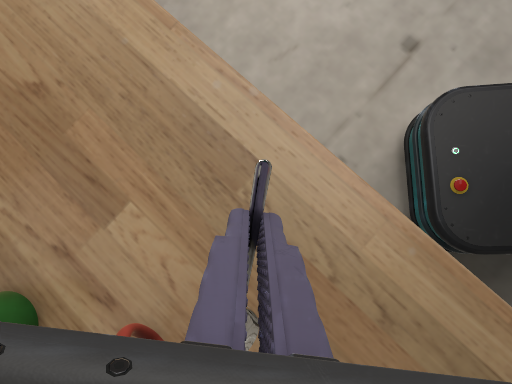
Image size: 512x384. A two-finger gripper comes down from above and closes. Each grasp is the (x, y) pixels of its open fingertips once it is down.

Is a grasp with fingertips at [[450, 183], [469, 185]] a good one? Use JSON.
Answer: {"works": true}

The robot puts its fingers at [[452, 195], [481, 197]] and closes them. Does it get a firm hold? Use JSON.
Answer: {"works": false, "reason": "misses"}

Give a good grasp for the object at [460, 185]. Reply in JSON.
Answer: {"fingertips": [[456, 175], [463, 195]]}

